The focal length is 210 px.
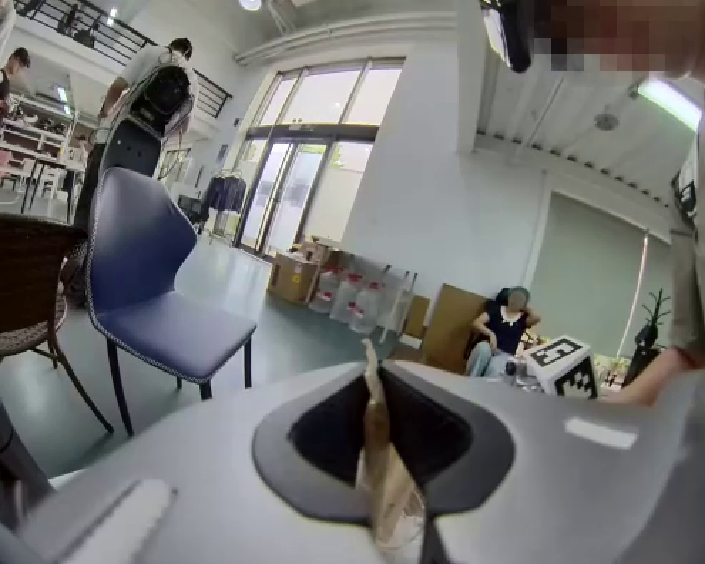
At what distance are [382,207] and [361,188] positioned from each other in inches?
16.16

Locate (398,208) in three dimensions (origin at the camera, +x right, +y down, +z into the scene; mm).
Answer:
(559, -904, 2503)

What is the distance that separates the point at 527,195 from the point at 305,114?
402.0cm

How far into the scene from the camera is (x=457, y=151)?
7.117 ft

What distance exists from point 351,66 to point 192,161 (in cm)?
434.6

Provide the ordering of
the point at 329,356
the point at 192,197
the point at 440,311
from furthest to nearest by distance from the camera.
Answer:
the point at 192,197
the point at 440,311
the point at 329,356

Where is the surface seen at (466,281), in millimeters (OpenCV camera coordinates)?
(1283, 11, 2236)

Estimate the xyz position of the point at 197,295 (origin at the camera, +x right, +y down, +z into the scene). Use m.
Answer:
(-1.359, 0.144, 1.690)

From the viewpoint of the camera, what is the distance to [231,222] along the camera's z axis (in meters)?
4.041

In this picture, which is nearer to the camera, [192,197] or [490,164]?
[490,164]

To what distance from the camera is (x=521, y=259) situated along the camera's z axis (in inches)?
77.59

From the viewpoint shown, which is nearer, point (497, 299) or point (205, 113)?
point (497, 299)

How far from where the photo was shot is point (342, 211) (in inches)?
121.83

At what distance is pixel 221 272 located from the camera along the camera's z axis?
96.96 inches

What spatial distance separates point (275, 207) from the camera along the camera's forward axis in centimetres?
361.5

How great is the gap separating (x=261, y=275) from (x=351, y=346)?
1.810 meters

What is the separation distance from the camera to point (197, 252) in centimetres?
282.8

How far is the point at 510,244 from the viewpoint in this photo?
79.38 inches

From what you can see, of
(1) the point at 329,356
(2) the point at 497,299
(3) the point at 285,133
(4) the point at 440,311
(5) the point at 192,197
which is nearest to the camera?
(1) the point at 329,356

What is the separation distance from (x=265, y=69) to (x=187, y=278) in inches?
206.46

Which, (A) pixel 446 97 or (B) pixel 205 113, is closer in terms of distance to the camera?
(A) pixel 446 97

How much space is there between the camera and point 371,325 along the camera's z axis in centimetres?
214.3

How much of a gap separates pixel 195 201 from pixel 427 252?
4.694 meters
